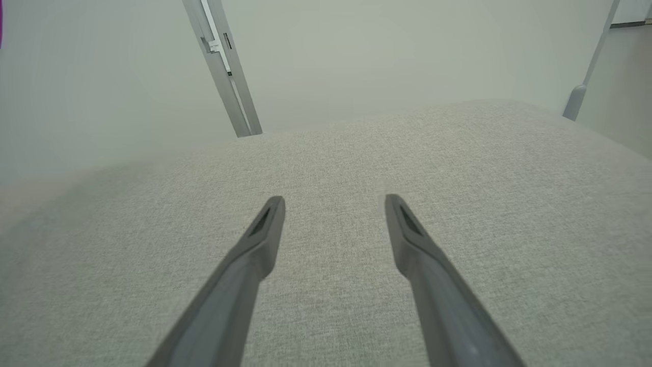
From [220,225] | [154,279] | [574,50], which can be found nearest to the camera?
[154,279]

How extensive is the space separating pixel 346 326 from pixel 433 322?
10.7cm

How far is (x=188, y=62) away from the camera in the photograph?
60.7 cm

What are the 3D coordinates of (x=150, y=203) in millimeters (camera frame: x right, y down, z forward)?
(-201, 24, 284)

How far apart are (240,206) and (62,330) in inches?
6.34

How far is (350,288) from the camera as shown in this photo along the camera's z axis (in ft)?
0.567

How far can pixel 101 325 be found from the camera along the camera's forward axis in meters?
0.175

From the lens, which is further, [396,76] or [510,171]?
[396,76]

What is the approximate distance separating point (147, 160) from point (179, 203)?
173 mm

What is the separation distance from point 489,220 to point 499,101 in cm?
29.4

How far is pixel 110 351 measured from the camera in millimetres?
161

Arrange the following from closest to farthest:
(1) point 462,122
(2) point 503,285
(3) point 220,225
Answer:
(2) point 503,285, (3) point 220,225, (1) point 462,122

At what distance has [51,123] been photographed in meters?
0.663

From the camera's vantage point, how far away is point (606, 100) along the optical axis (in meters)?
0.718

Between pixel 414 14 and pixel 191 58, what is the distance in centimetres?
54.1

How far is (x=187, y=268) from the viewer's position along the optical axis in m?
0.203

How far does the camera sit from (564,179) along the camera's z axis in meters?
0.227

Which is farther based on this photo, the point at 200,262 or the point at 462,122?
the point at 462,122

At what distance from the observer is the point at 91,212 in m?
0.290

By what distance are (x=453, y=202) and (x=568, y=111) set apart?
2.756 ft

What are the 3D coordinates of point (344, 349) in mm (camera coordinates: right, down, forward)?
(11, 98, 146)

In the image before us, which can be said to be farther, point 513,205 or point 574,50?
point 574,50

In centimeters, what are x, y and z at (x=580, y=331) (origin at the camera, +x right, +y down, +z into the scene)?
(14.4, 8.4, 13.4)
